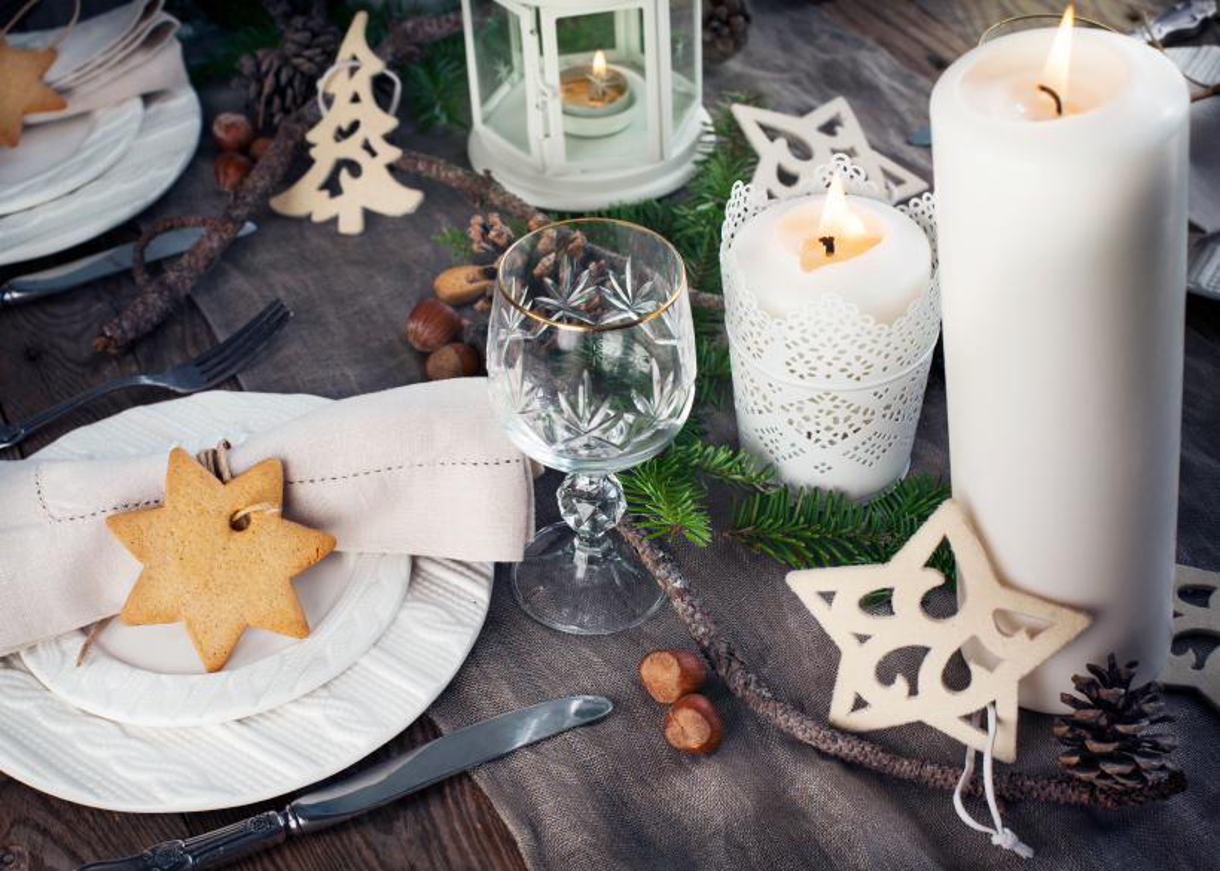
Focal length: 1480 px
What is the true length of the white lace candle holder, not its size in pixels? 11.4 cm.
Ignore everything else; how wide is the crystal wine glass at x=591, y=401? 6.8 cm.
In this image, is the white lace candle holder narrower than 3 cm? No.
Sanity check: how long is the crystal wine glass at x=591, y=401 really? 14.3 cm.
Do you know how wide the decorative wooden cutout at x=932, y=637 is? 8.5 cm.
